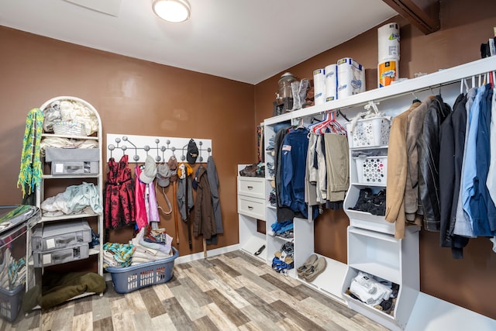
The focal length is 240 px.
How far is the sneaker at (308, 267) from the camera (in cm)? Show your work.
Opposite edges: (298, 275), (318, 256)
Real span across the view ≈ 30.0 cm
Span in the image = √((318 − 298)² + (275 − 256)²) = 28 px
Depth = focal length × real span / span in the image = 240 × 30.0 / 28 = 257.1 cm
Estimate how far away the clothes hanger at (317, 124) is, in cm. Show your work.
Opposite edges: (308, 128), (328, 114)
Real span across the view ≈ 25.6 cm
Span in the image = √((328 − 308)² + (128 − 114)²) = 24 px
Depth = focal length × real span / span in the image = 240 × 25.6 / 24 = 256.0 cm
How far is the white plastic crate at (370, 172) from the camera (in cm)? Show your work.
Opposite edges: (356, 170), (386, 170)
Real span across the view ≈ 24.6 cm
Span in the image = 386 − 356 = 30 px
Depth = focal length × real span / span in the image = 240 × 24.6 / 30 = 196.8 cm
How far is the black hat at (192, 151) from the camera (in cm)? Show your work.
Opposite edges: (193, 139), (190, 164)
Real span across the view ≈ 32.9 cm
Span in the image = √((193 − 190)² + (164 − 139)²) = 25 px
Depth = focal length × real span / span in the image = 240 × 32.9 / 25 = 315.8 cm
